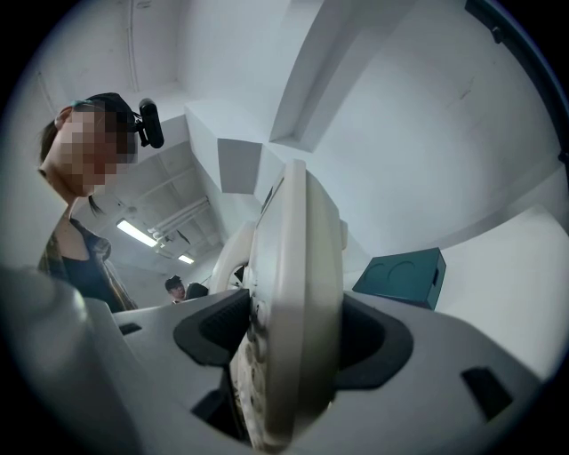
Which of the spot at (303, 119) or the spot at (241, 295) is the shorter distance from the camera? spot at (241, 295)
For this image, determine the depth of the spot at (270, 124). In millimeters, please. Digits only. 474
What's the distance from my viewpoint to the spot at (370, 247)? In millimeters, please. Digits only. 510
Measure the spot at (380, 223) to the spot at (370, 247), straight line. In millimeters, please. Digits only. 133
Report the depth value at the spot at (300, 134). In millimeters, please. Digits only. 576
